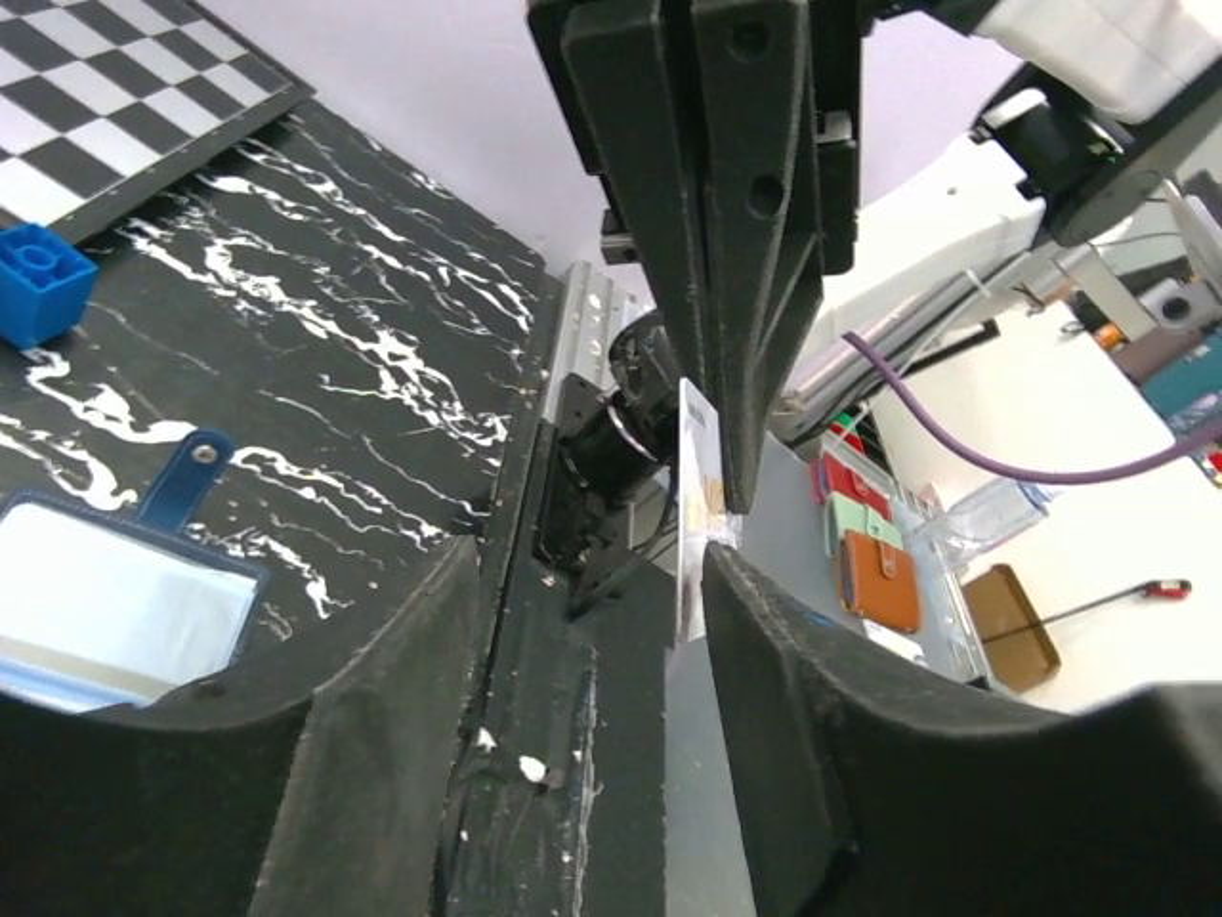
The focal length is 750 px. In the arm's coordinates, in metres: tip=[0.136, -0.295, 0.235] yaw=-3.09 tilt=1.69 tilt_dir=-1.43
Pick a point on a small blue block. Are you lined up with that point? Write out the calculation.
Small blue block: pixel (48, 277)
Going straight down, the gripper lands at: (222, 881)
Gap right in the picture: about -0.166 m
Gap up in the picture: about 0.198 m
Picture right, in the arm's axes = (cos(yaw), sin(yaw)) = (cos(-3.09), sin(-3.09)) = (-0.999, -0.052)
Picture up, in the arm's axes = (-sin(yaw), cos(yaw)) = (0.052, -0.999)
Move = gap right * picture right + gap up * picture up = -0.166 * (-0.999, -0.052) + 0.198 * (0.052, -0.999) = (0.176, -0.189) m
Goal = tip + move = (0.136, -0.295) + (0.176, -0.189) = (0.312, -0.484) m
Distance to move = sqrt(0.176^2 + (-0.189)^2) = 0.258 m
Lined up (within 0.02 m)? 0.258 >= 0.02, so no
